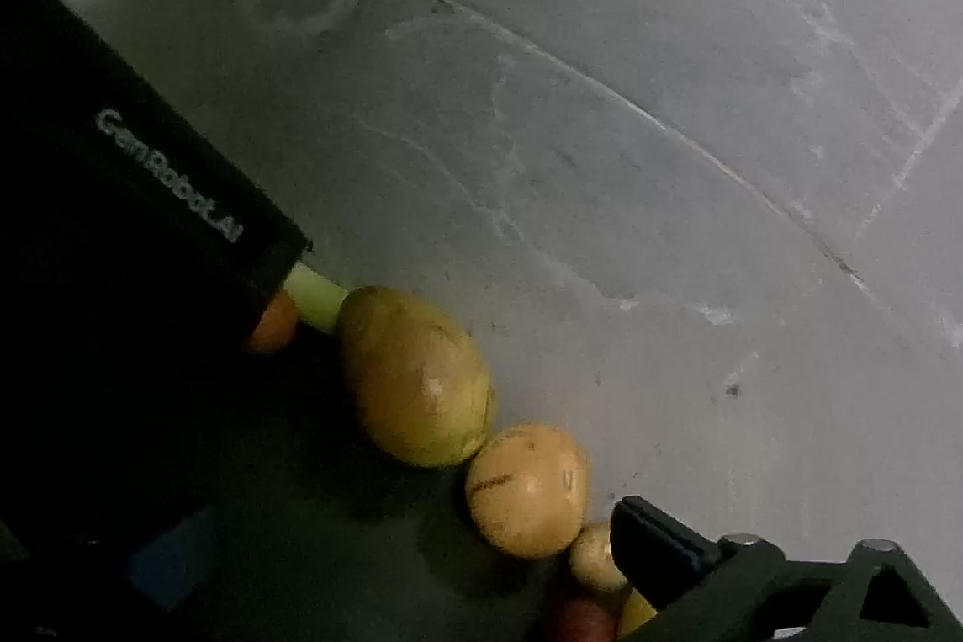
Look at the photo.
In the robot's view, is the round orange fruit seen at (527, 489) wider than 2 centimeters? Return a boolean. -> true
To head to the round orange fruit seen at (527, 489), should the mango-like fruit seen at (413, 374) move down or up in the image? -> down
Quick check: is the mango-like fruit seen at (413, 374) too wide for fingers that open to 8 centimeters? Return a boolean. -> false
